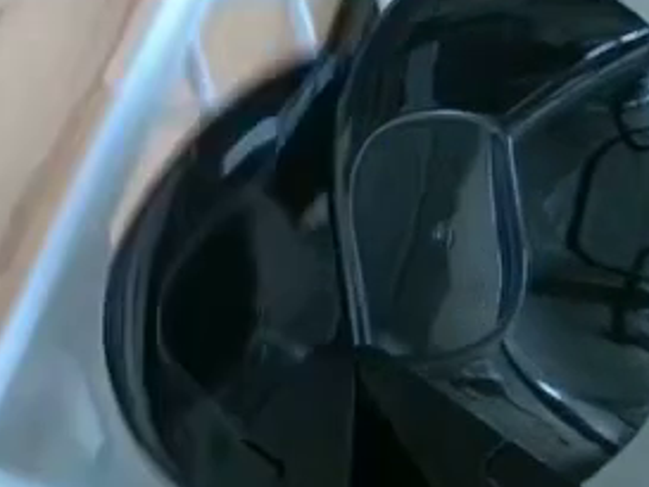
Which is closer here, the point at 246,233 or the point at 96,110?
the point at 246,233

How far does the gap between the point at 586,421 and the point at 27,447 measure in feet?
0.327

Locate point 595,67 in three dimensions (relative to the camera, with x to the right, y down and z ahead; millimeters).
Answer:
(50, -33, 147)

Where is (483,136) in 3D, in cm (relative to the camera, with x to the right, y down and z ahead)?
(2.9, -2.0, 14.3)

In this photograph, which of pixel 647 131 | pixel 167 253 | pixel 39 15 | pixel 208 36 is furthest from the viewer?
pixel 208 36

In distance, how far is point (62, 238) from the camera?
0.141 m

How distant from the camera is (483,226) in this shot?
140mm

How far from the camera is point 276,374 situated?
12.2 cm

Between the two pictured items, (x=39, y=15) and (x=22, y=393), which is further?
(x=39, y=15)

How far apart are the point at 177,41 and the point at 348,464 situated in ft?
0.393

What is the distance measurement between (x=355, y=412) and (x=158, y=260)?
0.054 metres

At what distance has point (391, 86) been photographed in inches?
5.37

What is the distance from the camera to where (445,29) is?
0.464 ft

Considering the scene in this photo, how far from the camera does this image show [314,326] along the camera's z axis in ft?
0.405

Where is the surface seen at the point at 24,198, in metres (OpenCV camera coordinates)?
(-0.116, -0.018, 0.291)

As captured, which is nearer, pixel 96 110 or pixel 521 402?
pixel 521 402

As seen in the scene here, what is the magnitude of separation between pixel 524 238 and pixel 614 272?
19mm

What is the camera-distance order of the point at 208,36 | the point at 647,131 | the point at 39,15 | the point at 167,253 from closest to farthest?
the point at 167,253, the point at 647,131, the point at 39,15, the point at 208,36

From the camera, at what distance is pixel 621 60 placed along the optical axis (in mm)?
148

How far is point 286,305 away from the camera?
0.125 m

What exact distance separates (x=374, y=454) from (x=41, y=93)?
25.7 cm

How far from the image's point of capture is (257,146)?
0.435 feet

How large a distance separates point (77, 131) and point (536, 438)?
0.769 feet
